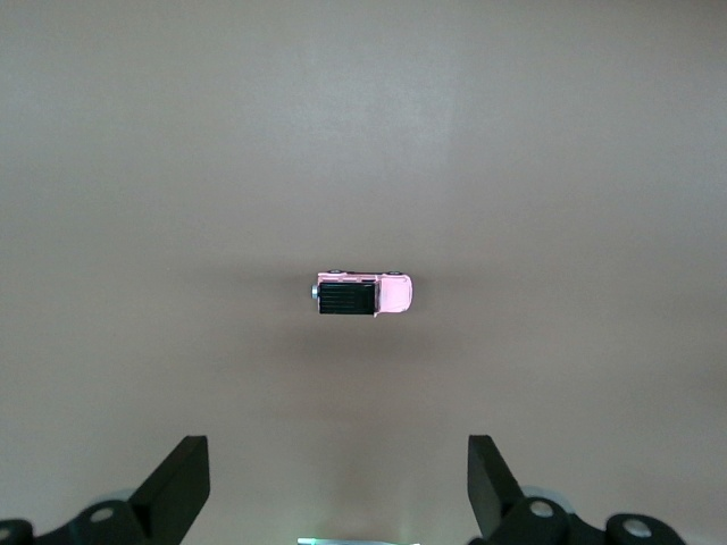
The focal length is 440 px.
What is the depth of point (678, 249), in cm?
58.9
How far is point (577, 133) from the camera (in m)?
0.557
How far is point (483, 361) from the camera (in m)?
0.624
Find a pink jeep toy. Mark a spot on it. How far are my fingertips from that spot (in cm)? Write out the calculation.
Where the fingertips would meet: pixel (339, 443), depth ≈ 16.4 cm
Pink jeep toy: pixel (342, 292), depth ≈ 55.8 cm
Forward = object depth − fingertip depth = 55.8 − 16.4 = 39.4 cm
Right of the fingertips ≈ -2.1 cm
Down from the fingertips ≈ -4.3 cm
Total distance = √(forward² + right² + down²) = √(39.4² + (-2.1)² + (-4.3)²) = 39.7 cm
